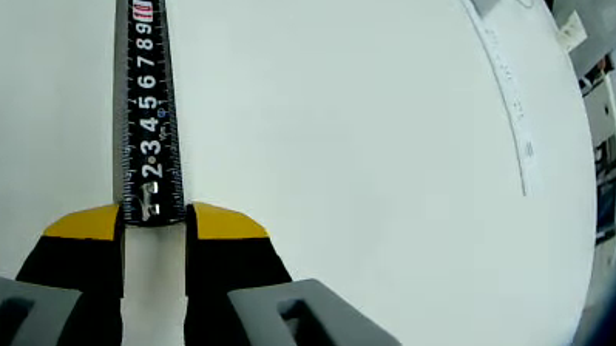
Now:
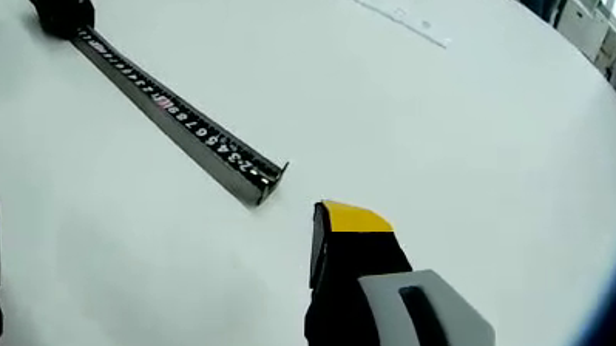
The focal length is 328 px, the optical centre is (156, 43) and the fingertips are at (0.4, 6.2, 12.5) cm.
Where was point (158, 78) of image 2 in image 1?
out of view
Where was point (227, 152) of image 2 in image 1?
[151, 133]
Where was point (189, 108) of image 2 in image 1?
[162, 39]
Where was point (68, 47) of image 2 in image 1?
out of view
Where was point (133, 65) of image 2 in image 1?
out of view
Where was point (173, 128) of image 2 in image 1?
[121, 50]
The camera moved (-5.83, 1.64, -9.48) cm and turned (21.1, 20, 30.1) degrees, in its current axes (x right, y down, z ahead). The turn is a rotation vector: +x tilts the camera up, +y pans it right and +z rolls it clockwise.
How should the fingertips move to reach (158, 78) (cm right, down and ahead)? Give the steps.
Same point in image 1: out of view, so can't triangulate
Estimated depth ≈ 27.9 cm
Right of the camera = (x - centre x) * depth / focal length = (158 - 156) * 27.9 / 328 = 0.2 cm
Down from the camera = (y - centre y) * depth / focal length = (78 - 43) * 27.9 / 328 = 3.0 cm
From the fingertips = (right, down, depth) - fingertips = (0.2, 3.0, 27.9) - (0.4, 6.2, 12.5) = (-0.2, -3.2, 15.4) cm
Between the fingers? no
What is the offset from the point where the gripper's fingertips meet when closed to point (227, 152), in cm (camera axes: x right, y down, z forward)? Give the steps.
Same point in image 1: (151, 133)
Lens distortion: small
With the camera's turn undone = (151, 133) rotated by (-21.1, -20, -30.1) degrees = (119, 309)
Parallax in y = 309 - 152 = 157 px
Pixels from centre = 309 - 43 = 266 px
Depth = (focal length * move down - pixels from centre * move ahead) / parallax = (328 * 1.64 - 266 * (-9.48)) / 157 = (537.92 - (-2521.68)) / 157 = 3059.6 / 157 = 19.5 cm
Right of the camera ≈ 4.5 cm
Down from the camera ≈ 6.9 cm
From the fingertips = (right, down, depth) - fingertips = (4.5, 6.9, 19.5) - (0.4, 6.2, 12.5) = (4.1, 0.7, 7.0) cm
Between the fingers? no
